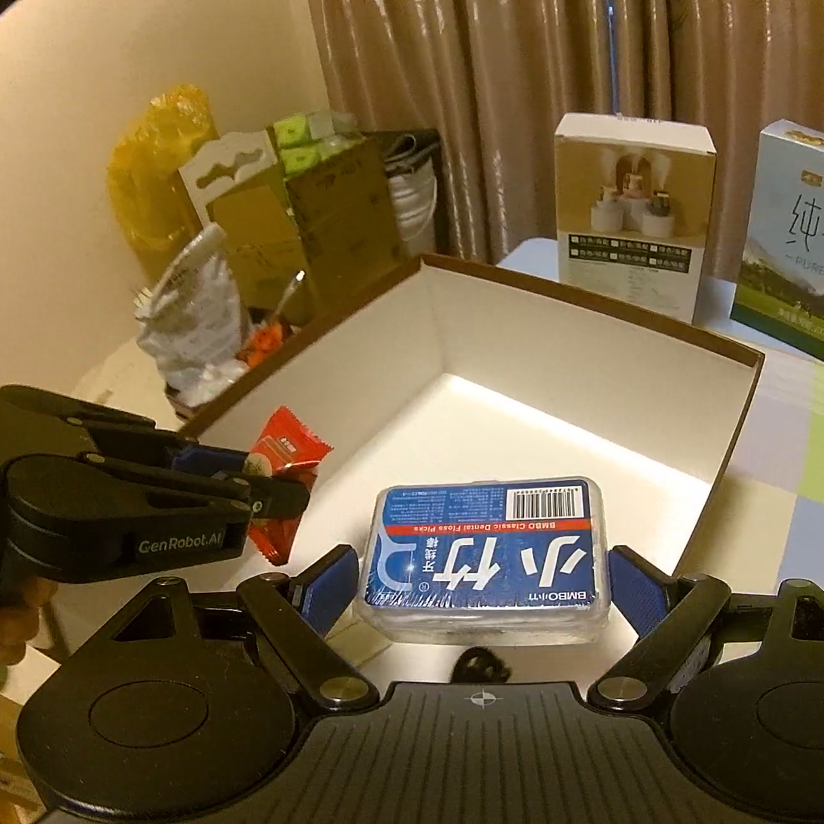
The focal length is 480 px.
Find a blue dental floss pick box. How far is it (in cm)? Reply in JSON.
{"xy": [492, 561], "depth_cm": 12.8}
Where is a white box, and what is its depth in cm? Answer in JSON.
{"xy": [633, 184], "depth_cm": 32.4}
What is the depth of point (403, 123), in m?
1.339
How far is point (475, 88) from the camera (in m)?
1.104
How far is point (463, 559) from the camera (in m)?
0.130
